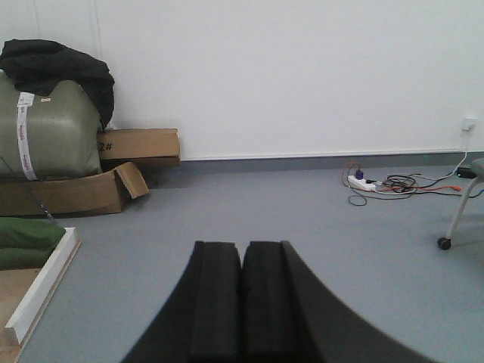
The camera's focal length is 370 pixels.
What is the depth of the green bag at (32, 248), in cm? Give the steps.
Physical size ≈ 19.9 cm
Endpoints: (32, 220), (32, 268)
Size in pixels = 268 - 220 = 48 px
Distance from the camera = focal length × physical size / size in pixels = 370 × 19.9 / 48 = 153.4 cm
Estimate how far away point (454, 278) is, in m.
1.542
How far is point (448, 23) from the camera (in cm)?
239.0
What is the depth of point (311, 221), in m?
1.986
